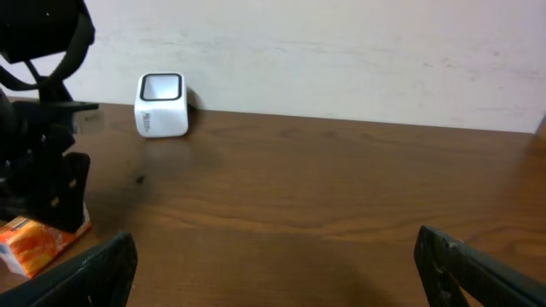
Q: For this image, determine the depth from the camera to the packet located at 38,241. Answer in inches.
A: 10.1 inches.
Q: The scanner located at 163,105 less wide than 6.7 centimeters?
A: No.
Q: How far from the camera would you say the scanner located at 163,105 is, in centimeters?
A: 47.6 centimeters.
